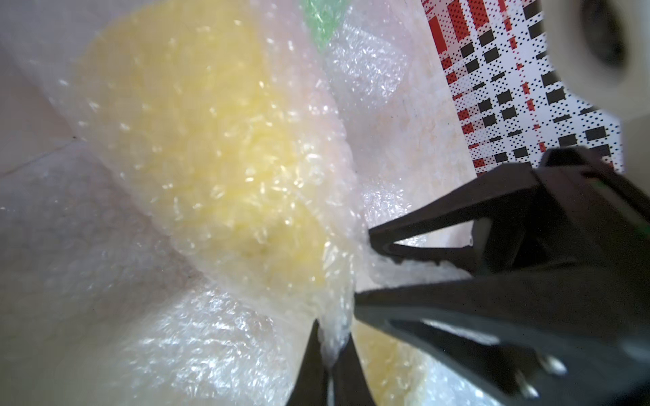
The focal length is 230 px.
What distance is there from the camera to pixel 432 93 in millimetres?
404

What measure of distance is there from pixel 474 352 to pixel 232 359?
5.61 inches

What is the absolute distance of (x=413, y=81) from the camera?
366mm

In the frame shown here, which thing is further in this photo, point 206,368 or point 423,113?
point 423,113

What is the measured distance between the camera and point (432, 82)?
410 millimetres

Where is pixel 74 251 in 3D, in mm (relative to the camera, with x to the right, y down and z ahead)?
(-128, 24, 115)

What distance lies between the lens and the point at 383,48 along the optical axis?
0.32 m

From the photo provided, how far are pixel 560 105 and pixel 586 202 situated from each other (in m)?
0.49

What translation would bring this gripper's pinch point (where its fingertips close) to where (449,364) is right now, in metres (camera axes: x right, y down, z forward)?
(0.051, 0.014, 0.001)

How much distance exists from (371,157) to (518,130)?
394 mm

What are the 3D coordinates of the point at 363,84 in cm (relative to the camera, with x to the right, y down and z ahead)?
(4.3, -13.4, 28.2)

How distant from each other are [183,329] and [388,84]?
0.34 m

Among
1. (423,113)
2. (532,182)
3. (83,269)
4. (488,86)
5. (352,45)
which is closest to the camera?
(532,182)

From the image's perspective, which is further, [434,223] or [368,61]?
[368,61]

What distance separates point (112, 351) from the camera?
0.12 metres

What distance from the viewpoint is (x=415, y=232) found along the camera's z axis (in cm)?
10.9

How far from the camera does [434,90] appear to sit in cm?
41.0

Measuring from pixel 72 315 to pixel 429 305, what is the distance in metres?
0.17

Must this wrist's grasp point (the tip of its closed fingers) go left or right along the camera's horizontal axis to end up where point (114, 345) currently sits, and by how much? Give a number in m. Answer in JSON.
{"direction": "left", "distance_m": 0.113}

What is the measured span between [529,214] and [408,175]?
227mm

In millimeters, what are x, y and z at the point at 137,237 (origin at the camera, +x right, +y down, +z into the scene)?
(-109, 19, 130)

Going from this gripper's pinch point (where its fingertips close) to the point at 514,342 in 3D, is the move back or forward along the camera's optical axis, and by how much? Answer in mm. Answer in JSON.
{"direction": "back", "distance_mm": 28}

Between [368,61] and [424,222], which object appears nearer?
[424,222]

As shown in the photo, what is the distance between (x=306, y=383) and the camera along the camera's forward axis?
62 millimetres

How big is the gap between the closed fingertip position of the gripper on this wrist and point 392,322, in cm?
2.7

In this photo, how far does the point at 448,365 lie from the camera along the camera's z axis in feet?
0.32

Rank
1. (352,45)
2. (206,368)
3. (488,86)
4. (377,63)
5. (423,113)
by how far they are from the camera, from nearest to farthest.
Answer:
(206,368), (352,45), (377,63), (423,113), (488,86)
